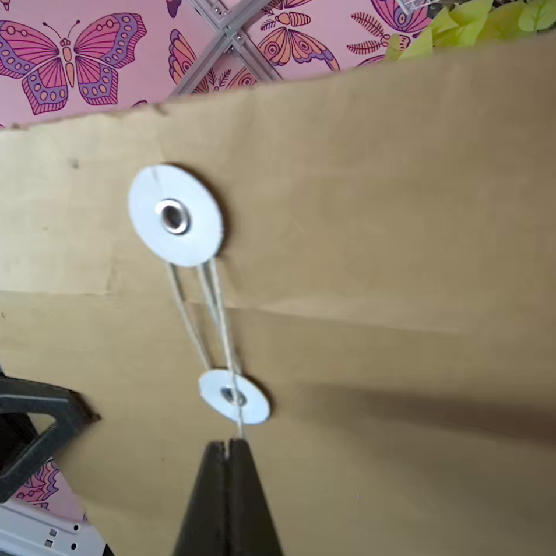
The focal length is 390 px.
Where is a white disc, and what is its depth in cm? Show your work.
Pixel: (174, 210)
Edges: (139, 173), (211, 257)
Size in the image = sqrt((211 - 139)**2 + (257 - 173)**2) = 111 px
Actual size ~ 2.5 cm
Depth = focal length * actual size / size in the image = 390 * 2.5 / 111 = 8.8 cm
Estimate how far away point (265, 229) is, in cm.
8.5
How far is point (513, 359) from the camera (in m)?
0.077
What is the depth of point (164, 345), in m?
0.127
